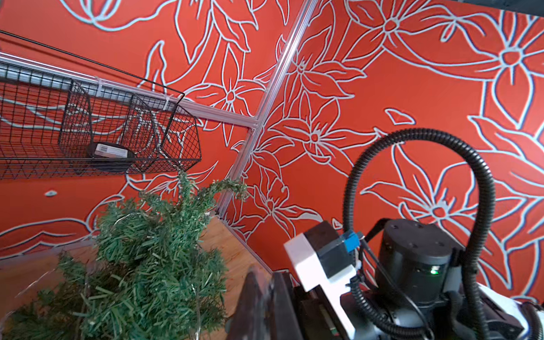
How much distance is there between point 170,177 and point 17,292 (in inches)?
15.28

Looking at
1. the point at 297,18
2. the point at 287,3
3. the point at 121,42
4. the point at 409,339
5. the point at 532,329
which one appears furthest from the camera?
the point at 297,18

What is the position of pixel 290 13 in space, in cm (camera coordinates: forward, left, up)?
(76.4, -6.2, 50.2)

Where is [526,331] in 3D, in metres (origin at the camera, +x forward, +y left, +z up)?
(0.238, -0.243, -0.144)

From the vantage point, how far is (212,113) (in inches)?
27.42

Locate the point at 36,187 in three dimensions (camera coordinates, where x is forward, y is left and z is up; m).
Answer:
(0.479, 0.492, -0.033)

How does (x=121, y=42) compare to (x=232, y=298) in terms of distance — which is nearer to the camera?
(x=121, y=42)

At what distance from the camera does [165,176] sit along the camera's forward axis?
0.727m

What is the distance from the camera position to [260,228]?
948 millimetres

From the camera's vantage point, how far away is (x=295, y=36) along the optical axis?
2.688 feet

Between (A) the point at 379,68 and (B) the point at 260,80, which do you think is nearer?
(A) the point at 379,68

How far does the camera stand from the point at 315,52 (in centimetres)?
79.9

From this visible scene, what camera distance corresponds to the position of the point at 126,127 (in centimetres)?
54.9

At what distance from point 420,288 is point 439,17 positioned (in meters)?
0.706

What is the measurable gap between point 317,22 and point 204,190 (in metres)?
0.775

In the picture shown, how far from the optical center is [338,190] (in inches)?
30.64

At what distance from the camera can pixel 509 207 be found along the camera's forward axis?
0.567 m

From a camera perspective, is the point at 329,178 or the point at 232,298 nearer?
the point at 232,298

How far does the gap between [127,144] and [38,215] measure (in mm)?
226

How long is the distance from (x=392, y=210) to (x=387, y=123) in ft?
0.783

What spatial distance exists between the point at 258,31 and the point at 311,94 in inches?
10.45

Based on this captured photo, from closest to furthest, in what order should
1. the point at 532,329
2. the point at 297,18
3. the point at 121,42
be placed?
the point at 532,329 < the point at 121,42 < the point at 297,18

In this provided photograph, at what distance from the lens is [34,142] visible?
43.1cm
